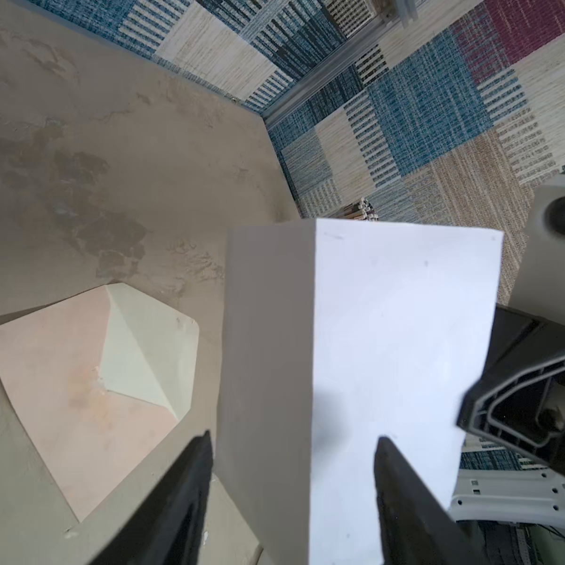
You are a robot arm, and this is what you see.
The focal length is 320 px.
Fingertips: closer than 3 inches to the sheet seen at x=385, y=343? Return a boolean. true
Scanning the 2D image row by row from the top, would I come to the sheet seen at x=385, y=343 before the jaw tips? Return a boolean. True.
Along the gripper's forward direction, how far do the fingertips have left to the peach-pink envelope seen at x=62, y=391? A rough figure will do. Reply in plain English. 6 inches along the approach axis.
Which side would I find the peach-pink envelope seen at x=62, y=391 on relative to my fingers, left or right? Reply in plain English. It's left for the peach-pink envelope seen at x=62, y=391.
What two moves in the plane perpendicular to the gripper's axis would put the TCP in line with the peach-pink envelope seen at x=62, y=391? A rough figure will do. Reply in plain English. Move 8 inches to the left and 5 inches down.
